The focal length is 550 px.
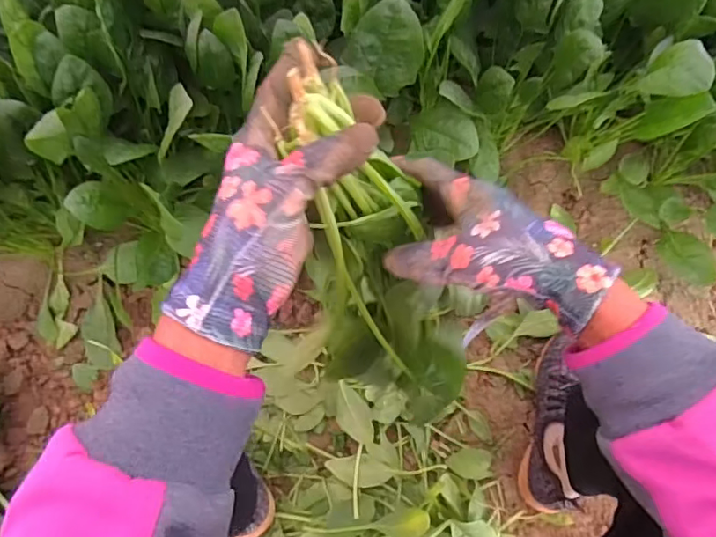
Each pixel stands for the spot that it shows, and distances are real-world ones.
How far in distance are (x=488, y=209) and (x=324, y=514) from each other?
1.799 feet

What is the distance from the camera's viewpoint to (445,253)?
33.1 cm

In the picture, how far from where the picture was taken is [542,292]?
1.027ft

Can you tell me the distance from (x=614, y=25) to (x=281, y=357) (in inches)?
25.05

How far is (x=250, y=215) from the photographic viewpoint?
0.871 ft

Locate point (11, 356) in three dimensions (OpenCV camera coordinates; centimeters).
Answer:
(-50.7, 13.0, 80.8)

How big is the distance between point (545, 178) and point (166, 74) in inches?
23.22

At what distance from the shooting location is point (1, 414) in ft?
2.565

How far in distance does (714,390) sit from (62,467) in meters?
0.321

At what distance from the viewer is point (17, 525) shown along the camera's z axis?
0.842 ft

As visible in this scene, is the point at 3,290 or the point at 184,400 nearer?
the point at 184,400

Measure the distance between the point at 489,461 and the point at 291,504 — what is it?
0.275m

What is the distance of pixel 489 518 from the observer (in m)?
0.741

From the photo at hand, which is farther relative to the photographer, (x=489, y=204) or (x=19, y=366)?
(x=19, y=366)

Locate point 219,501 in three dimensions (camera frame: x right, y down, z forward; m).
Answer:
(-0.069, 0.117, 0.276)

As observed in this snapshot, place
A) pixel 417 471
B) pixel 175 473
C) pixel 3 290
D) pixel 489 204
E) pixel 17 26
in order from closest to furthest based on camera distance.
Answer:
pixel 175 473, pixel 489 204, pixel 17 26, pixel 417 471, pixel 3 290

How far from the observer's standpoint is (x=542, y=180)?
2.916ft

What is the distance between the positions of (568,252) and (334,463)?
0.537 m

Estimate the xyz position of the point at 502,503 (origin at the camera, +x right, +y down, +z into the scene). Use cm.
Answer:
(19.6, 31.9, 74.7)

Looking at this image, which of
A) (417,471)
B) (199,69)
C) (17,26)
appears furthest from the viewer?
(417,471)

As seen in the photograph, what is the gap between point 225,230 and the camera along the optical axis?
0.269 m

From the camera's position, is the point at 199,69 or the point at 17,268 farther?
the point at 17,268

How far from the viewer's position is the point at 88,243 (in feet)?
2.765
